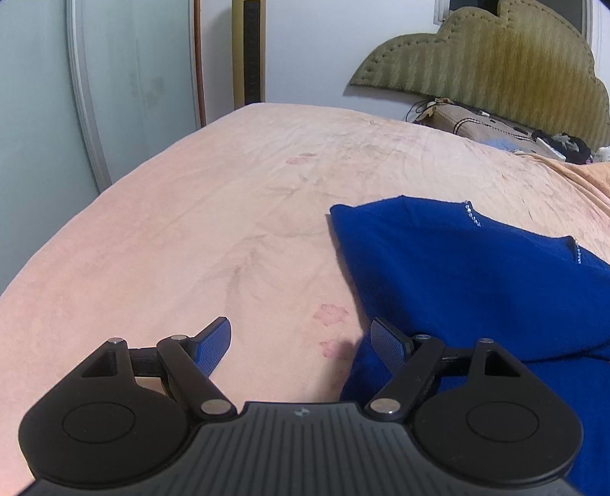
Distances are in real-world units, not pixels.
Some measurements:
Q: distance between the point at [276, 51] and the point at [279, 204]? Roughly is fine. Reply in plain English.
A: It's about 47in.
Q: distance between the point at [118, 213] and the point at [447, 177]? Roughly is fine. Reply in plain English.
A: It's about 17in.
Q: distance between the blue garment at pixel [478, 274] and the point at [406, 294]? Roughly is fine. Reply in plain English.
A: It's about 3in.
Q: distance between the point at [470, 134] and the point at [466, 179]? Roughly is fine. Reply in plain English.
A: It's about 24in.
Q: Depth to the blue garment at pixel [478, 274], please. Roughly is fine. Reply in plain English.
A: About 8in.
Q: which one is more distant the point at [470, 134] or the point at [118, 213]
Reply in plain English.
A: The point at [470, 134] is more distant.
Q: Which is the far one, the point at [276, 51] or the point at [447, 177]? Reply in plain English.
A: The farther one is the point at [276, 51].
Q: Which of the point at [466, 179] or the point at [406, 294] is the shorter distance from the camera? Reply in plain English.
A: The point at [406, 294], it seems.
